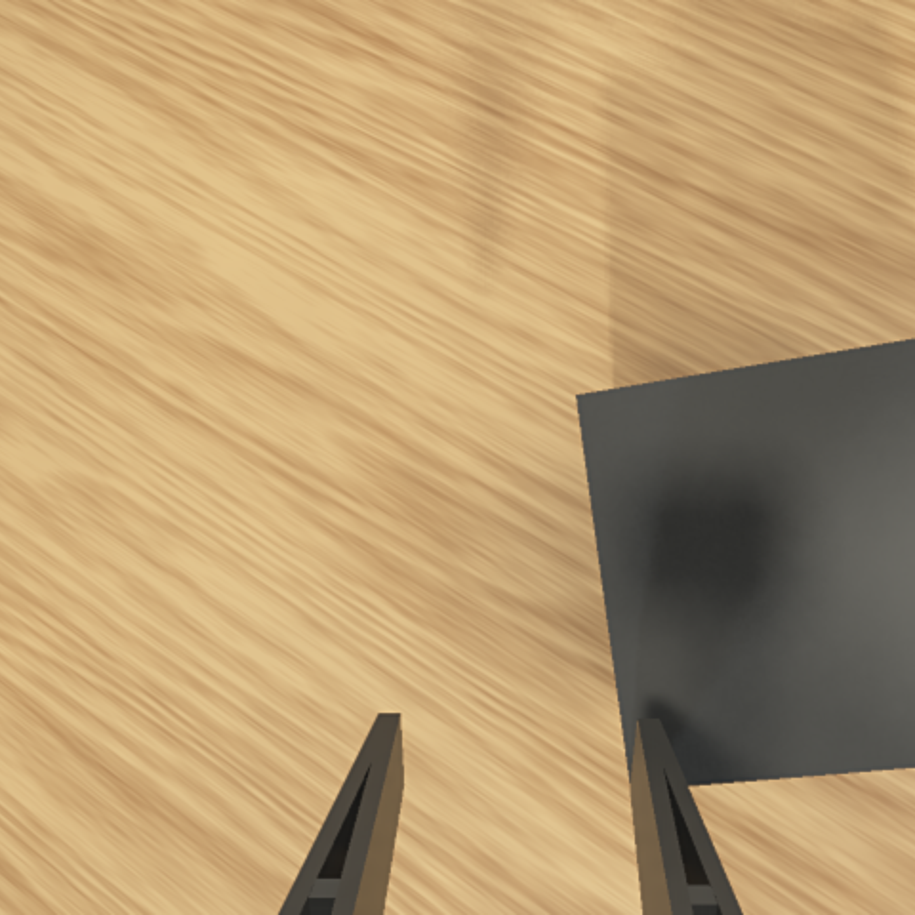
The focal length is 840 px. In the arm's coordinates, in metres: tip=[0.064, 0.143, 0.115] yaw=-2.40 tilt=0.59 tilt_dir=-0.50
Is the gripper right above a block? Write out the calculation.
Block: pixel (820, 565)
Going straight down, the gripper lands at: (584, 676)
Error right in the image ≈ 0.041 m
Error up in the image ≈ 0.027 m
Image right, in the arm's axes = (cos(yaw), sin(yaw)) = (cos(-2.40), sin(-2.40)) = (-0.737, -0.675)
Image up, in the arm's axes = (-sin(yaw), cos(yaw)) = (0.675, -0.737)
Move = error right * image right + error up * image up = 0.041 * (-0.737, -0.675) + 0.027 * (0.675, -0.737) = (-0.012, -0.048) m
New position = tip + move = (0.064, 0.143) + (-0.012, -0.048) = (0.052, 0.095) m
Length of the move = sqrt((-0.012)^2 + (-0.048)^2) = 0.049 m
Lined up (within 0.02 m)? 0.049 >= 0.02, so no
